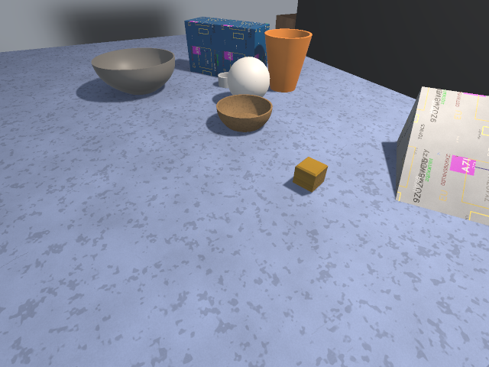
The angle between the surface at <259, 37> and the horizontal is 90°.
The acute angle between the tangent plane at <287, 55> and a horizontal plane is 80°.
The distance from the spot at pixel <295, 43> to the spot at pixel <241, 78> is 10.4 centimetres.
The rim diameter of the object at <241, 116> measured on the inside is 7.2 centimetres.
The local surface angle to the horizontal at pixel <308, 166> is 2°.
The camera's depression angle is 41°.
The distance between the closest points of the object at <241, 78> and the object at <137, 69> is 9.8 centimetres.
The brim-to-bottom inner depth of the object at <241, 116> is 2.4 centimetres.
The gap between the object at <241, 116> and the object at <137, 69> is 12.0 centimetres.
